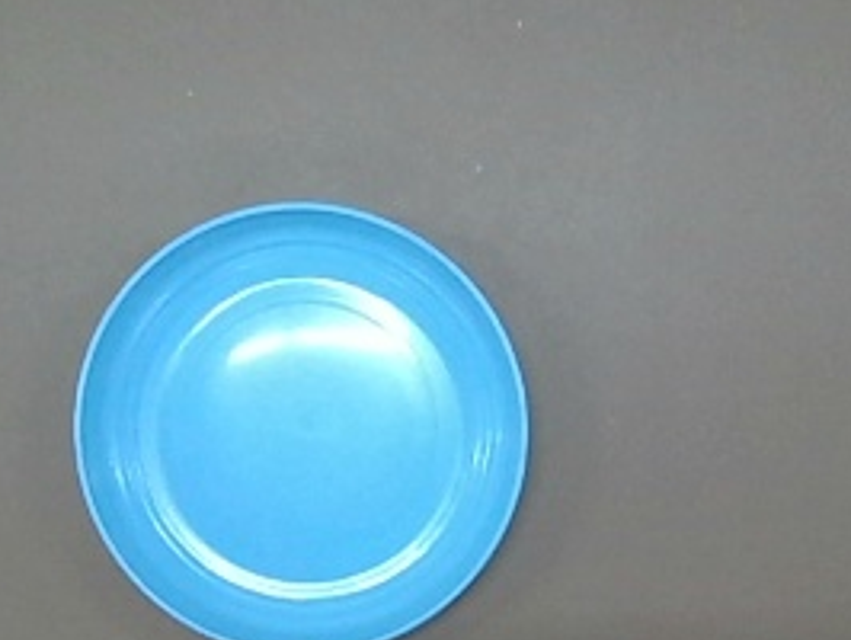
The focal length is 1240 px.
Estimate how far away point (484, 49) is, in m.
0.553
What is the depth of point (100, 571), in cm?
57.2
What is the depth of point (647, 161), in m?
0.556
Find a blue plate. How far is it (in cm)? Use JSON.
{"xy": [299, 401], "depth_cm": 55.9}
